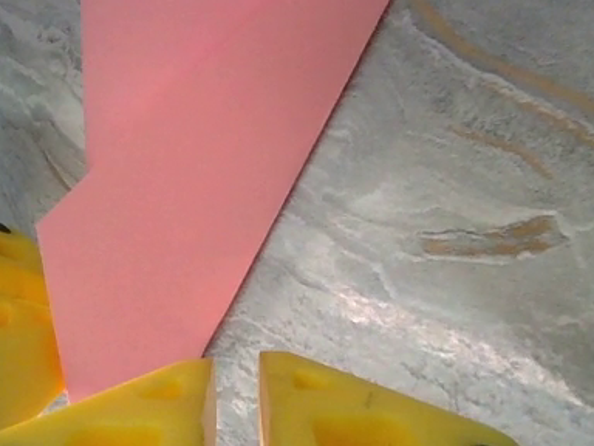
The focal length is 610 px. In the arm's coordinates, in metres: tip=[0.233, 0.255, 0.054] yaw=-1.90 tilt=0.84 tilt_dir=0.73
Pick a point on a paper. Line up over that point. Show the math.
Paper: pixel (214, 124)
Going straight down, the gripper lands at: (374, 319)
Error right in the image: about -0.041 m
Error up in the image: about 0.039 m
Image right, in the arm's axes = (cos(yaw), sin(yaw)) = (cos(-1.90), sin(-1.90)) = (-0.323, -0.946)
Image up, in the arm's axes = (-sin(yaw), cos(yaw)) = (0.946, -0.323)
Move = error right * image right + error up * image up = -0.041 * (-0.323, -0.946) + 0.039 * (0.946, -0.323) = (0.050, 0.026) m
Goal = tip + move = (0.233, 0.255) + (0.050, 0.026) = (0.283, 0.281) m
Length of the move = sqrt(0.050^2 + 0.026^2) = 0.056 m
Lined up before the move (within 0.02 m)? 0.056 >= 0.02, so no
